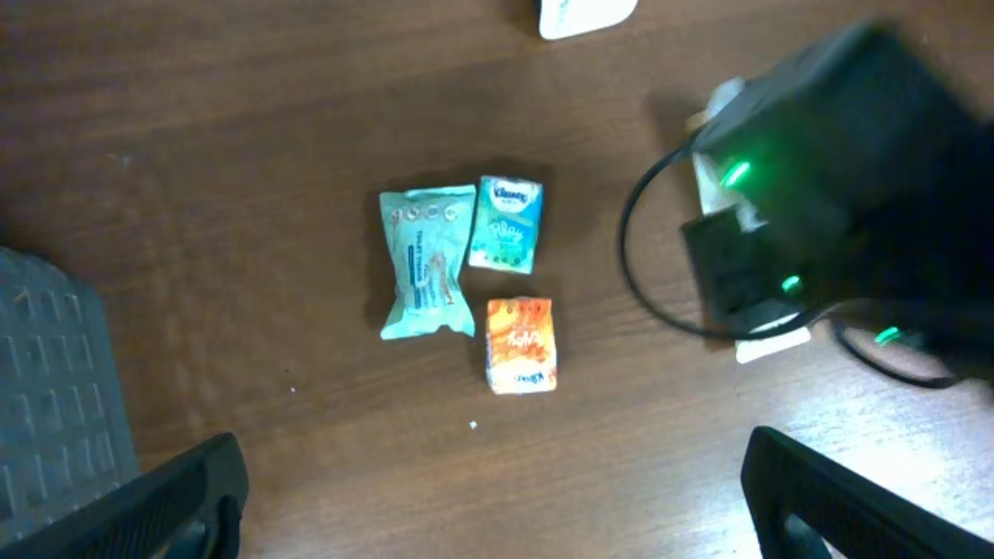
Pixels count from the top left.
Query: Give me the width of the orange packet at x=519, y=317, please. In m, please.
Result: 0.054
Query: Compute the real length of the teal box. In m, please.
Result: 0.074
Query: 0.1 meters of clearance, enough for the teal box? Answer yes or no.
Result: Yes.
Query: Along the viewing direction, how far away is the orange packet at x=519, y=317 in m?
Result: 0.407
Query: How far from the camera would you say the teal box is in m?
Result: 0.412
